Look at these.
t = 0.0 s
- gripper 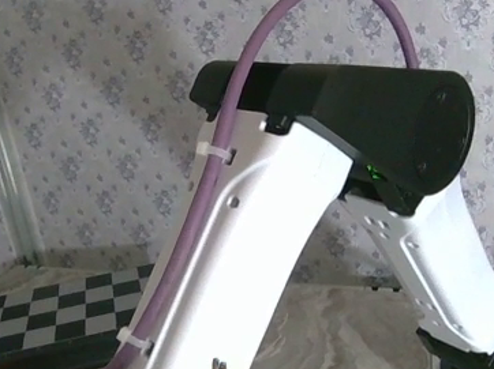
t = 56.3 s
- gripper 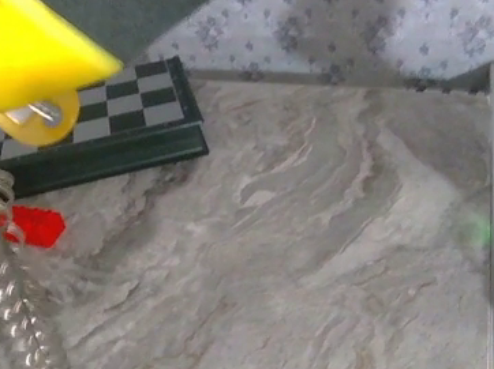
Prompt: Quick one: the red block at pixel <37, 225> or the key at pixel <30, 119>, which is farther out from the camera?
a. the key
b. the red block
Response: b

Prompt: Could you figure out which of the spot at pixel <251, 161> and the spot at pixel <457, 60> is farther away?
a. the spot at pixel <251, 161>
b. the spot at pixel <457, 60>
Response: b

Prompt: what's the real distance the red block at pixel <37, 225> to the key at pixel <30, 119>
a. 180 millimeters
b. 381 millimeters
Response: b

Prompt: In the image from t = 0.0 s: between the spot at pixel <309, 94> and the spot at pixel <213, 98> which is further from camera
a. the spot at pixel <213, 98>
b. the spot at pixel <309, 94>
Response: a

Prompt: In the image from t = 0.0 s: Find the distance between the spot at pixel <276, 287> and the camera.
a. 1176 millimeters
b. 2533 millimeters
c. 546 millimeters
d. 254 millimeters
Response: d

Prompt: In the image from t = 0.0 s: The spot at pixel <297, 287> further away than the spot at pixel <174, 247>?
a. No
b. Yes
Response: b

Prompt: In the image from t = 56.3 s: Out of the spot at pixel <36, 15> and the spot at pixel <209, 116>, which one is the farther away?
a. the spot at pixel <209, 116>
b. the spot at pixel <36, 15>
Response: a

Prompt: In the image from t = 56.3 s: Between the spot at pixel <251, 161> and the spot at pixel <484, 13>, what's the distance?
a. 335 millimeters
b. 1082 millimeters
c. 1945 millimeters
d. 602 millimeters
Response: a

